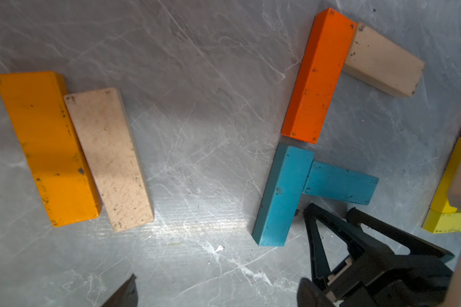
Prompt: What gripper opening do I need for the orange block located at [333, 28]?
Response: around 3.2 centimeters

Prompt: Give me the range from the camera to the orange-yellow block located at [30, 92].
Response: around 11.2 centimeters

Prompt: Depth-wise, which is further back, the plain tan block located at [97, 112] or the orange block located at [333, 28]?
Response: the orange block

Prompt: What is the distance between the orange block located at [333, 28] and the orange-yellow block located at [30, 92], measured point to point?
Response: around 20.1 centimeters

